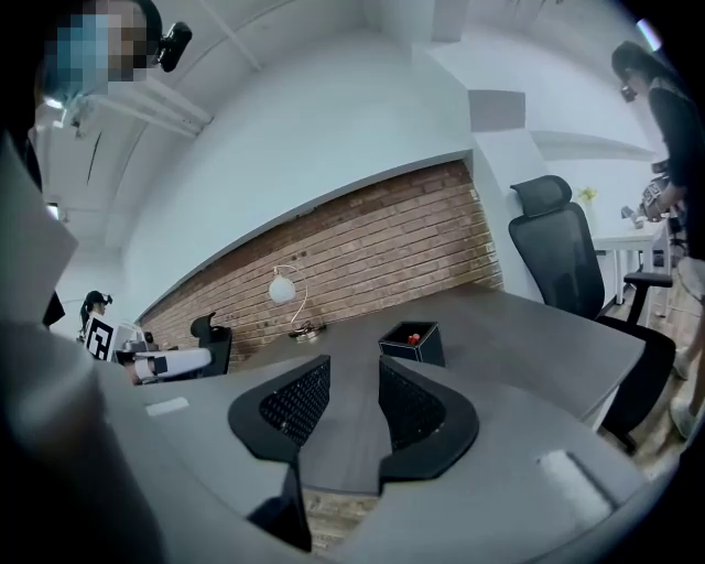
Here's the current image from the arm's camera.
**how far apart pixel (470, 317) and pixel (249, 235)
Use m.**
Roughly 1.178 meters.

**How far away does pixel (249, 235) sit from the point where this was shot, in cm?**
Looks like 91.2 centimeters.

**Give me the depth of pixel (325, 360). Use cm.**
Roughly 9.4 centimeters from the viewpoint.

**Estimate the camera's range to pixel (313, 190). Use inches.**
I'd estimate 30.5 inches.

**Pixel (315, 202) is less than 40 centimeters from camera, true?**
Nope

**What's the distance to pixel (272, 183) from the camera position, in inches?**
32.0 inches from the camera.

